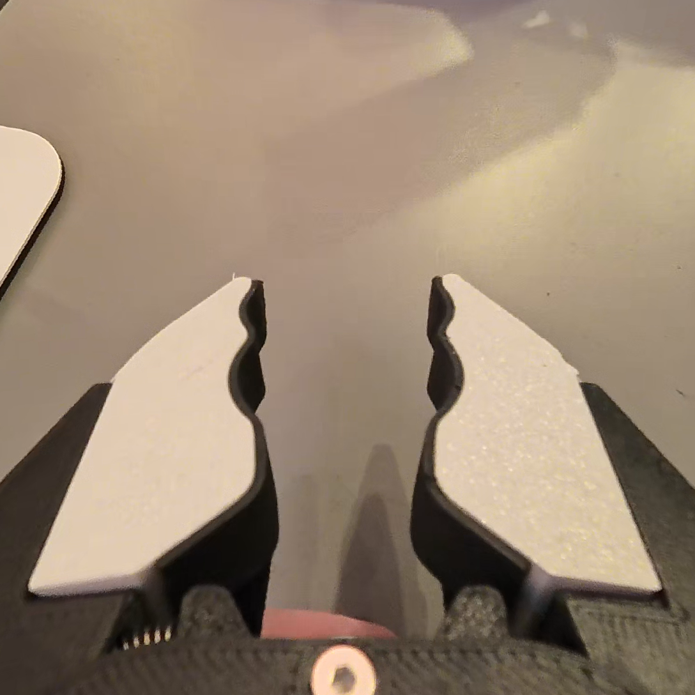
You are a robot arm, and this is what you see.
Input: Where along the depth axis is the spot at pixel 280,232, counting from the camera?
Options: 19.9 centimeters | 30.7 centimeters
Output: 19.9 centimeters
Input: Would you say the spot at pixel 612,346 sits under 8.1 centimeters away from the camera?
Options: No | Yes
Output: No
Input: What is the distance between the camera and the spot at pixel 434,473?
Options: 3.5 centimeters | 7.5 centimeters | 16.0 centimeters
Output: 7.5 centimeters
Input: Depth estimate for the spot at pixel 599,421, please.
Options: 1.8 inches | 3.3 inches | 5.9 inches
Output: 3.3 inches
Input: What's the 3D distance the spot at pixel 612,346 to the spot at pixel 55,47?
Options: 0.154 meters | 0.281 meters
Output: 0.281 meters
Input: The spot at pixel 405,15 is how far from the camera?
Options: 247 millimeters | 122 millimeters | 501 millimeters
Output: 247 millimeters
